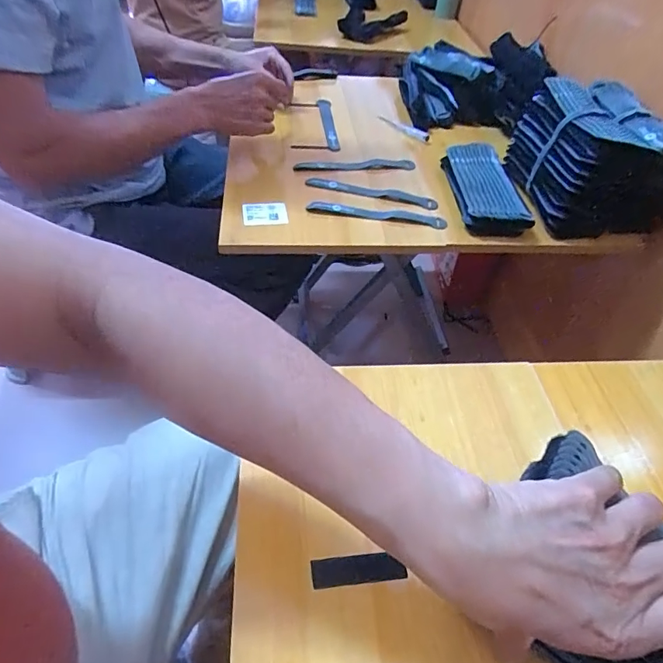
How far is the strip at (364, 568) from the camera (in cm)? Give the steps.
Opposite edges: (311, 578), (405, 566)
Real size ~ 6.9 cm
Apparent size = sqrt((405 - 311)**2 + (578 - 566)**2) = 95 px
Focal length ~ 460 px
Distance from the camera = focal length * real size / apparent size = 460 * 6.9 / 95 = 33.4 cm
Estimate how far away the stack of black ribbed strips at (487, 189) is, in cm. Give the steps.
Opposite edges: (455, 145), (508, 237)
Real size ~ 16.0 cm
Apparent size = sqrt((508 - 455)**2 + (237 - 145)**2) = 106 px
Distance from the camera = focal length * real size / apparent size = 460 * 16.0 / 106 = 69.4 cm
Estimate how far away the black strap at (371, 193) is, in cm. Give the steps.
Opposite edges: (307, 178), (437, 204)
Real size ~ 20.0 cm
Apparent size = sqrt((437 - 307)**2 + (204 - 178)**2) = 133 px
Distance from the camera = focal length * real size / apparent size = 460 * 20.0 / 133 = 69.2 cm
